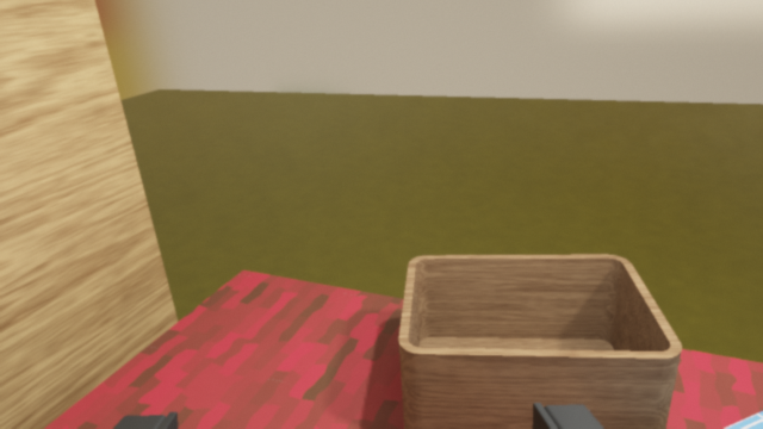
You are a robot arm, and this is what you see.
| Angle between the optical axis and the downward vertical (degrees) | 66° |
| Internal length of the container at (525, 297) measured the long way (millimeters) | 206mm |
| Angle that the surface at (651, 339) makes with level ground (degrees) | 90° |
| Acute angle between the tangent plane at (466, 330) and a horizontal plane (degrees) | 90° |
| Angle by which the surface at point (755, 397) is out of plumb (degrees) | 90° |
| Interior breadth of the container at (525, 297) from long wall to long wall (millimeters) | 149mm |
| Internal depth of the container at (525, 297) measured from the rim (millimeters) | 101mm |
